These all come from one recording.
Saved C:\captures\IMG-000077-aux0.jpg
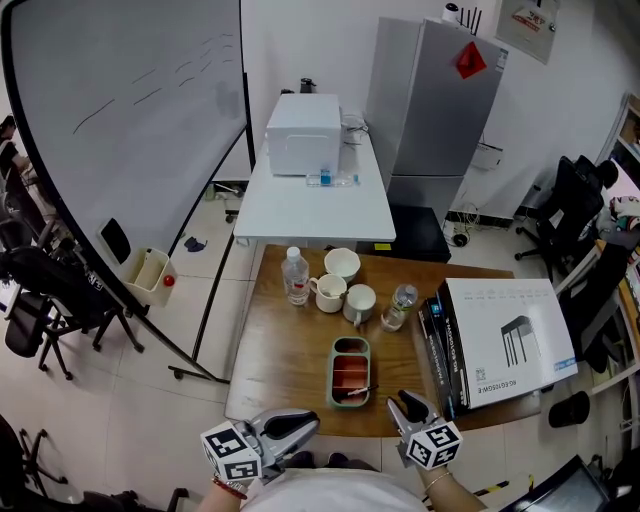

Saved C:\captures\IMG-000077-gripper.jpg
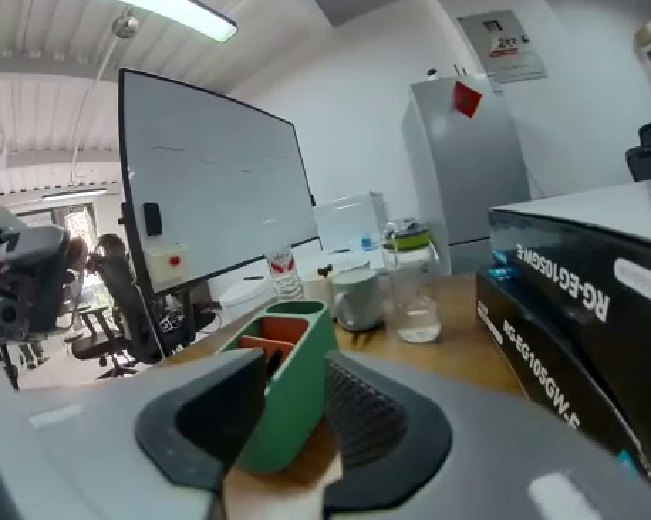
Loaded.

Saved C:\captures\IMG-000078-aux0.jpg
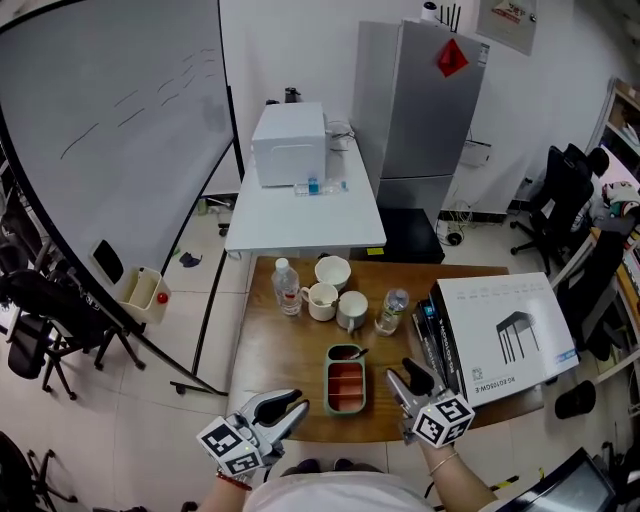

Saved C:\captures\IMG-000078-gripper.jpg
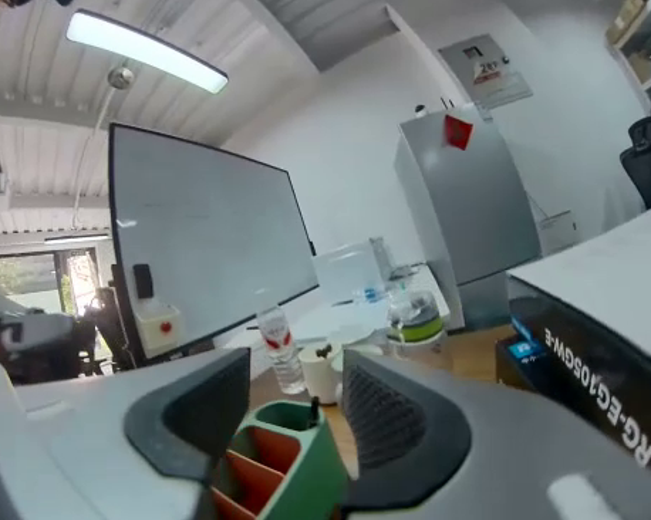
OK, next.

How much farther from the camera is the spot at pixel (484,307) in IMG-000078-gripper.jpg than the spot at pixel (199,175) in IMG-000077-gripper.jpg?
19.4 cm.
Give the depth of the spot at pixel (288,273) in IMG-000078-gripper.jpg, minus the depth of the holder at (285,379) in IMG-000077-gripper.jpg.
109.1 cm.
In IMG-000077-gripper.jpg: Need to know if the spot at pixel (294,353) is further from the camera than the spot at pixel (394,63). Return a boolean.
False
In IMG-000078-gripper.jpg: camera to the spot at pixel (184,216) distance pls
74.9 cm.
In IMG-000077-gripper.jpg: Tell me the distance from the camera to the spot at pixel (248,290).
198.2 cm.
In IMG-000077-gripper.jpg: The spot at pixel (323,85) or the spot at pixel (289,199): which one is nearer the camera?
The spot at pixel (289,199).
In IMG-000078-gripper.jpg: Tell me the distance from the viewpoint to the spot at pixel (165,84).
135.2 cm.
